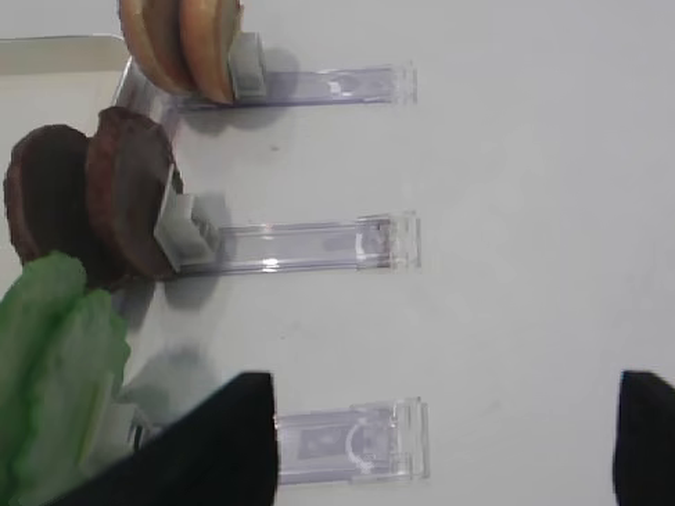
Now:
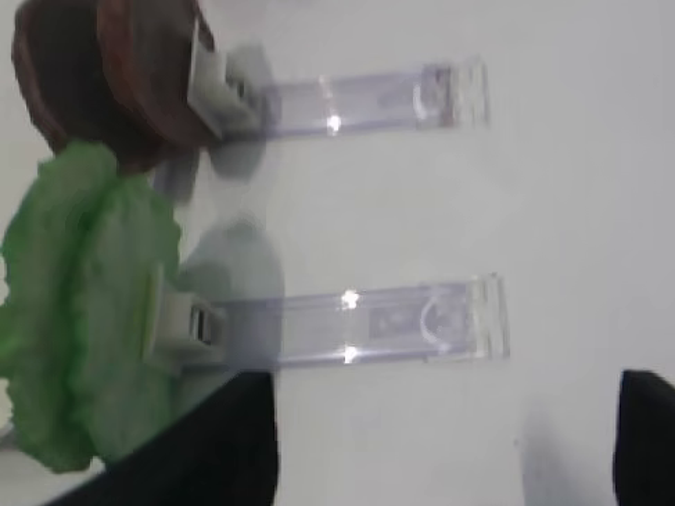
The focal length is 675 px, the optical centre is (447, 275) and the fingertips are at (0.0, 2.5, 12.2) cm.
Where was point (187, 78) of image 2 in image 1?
[157, 214]
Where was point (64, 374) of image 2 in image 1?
[11, 458]
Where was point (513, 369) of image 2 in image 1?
[433, 491]
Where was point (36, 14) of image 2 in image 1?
[33, 150]
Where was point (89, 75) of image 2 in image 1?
[69, 205]
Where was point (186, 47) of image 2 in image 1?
[159, 188]
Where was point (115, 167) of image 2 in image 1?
[84, 282]
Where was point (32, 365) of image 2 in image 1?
out of view
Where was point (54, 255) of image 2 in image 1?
[25, 342]
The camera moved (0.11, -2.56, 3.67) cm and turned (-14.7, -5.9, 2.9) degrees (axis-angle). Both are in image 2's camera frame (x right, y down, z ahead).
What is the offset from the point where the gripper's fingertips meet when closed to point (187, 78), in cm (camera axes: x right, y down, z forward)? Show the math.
In image 1: (157, 214)
Lens distortion: small
Without the rotation = (157, 214) rotated by (14.7, 5.9, -2.9) degrees = (216, 51)
Disparity in x = 216 - 187 = 29 px
Pixels from centre = 216 - 447 = -231 px
Depth = (focal length · move right - pixels from centre · move ahead) / disparity = (675 · 0.11 - (-231) · 3.67) / 29 = (74.25 - (-847.77)) / 29 = 922.02 / 29 = 31.8 cm
Right of the camera ≈ -12.1 cm
Down from the camera ≈ -9.2 cm
From the fingertips = (right, down, depth) - fingertips = (-12.1, -9.2, 31.8) - (0.0, 2.5, 12.2) = (-12.1, -11.7, 19.6) cm
Between the fingers? no
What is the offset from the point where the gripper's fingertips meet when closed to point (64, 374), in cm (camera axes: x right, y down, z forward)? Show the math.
In image 1: (11, 458)
Lens distortion: small
Without the rotation = (11, 458) rotated by (14.7, 5.9, -2.9) degrees = (122, 293)
Disparity in y = 293 - 374 = -81 px
Pixels from centre = 293 - 275 = 18 px
Depth = (focal length · move down - pixels from centre · move ahead) / disparity = (675 · (-2.56) - 18 · 3.67) / (-81) = (-1728 - 66.06) / (-81) = -1794.06 / (-81) = 22.1 cm
Right of the camera = (x - centre x) · depth / focal length = (64 - 447) · 22.1 / 675 = -12.5 cm
Down from the camera = (y - centre y) · depth / focal length = (374 - 275) · 22.1 / 675 = 3.2 cm
From the fingertips = (right, down, depth) - fingertips = (-12.5, 3.2, 22.1) - (0.0, 2.5, 12.2) = (-12.5, 0.7, 9.9) cm
Between the fingers? no
